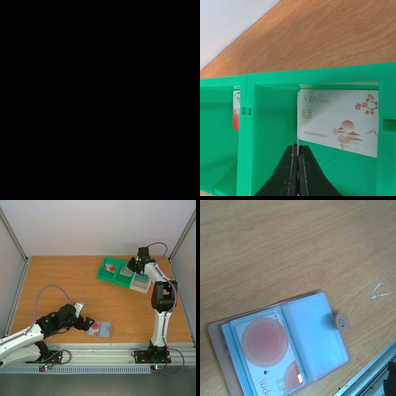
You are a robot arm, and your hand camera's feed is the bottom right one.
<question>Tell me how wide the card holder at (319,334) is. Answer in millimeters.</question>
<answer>About 99 mm</answer>
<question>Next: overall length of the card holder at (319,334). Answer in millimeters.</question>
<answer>About 145 mm</answer>
